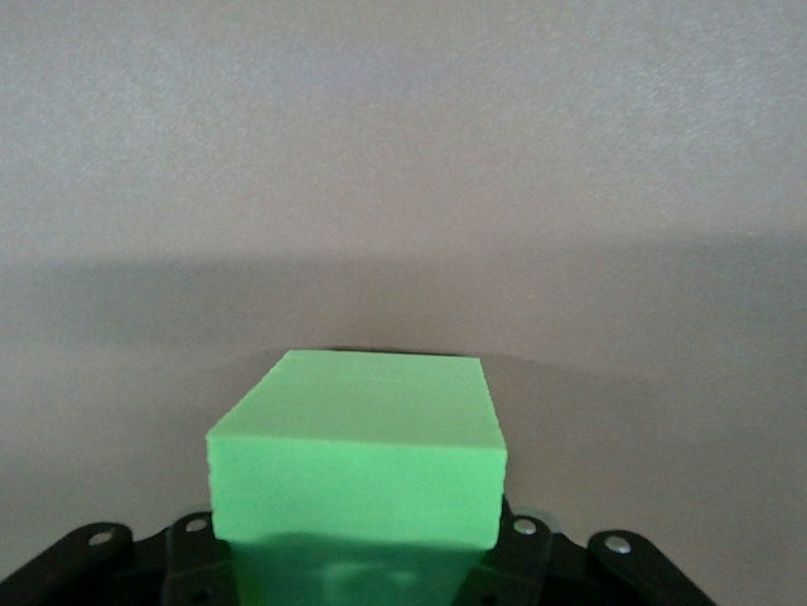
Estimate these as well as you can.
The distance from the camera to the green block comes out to 4 in.
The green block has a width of 2 in.
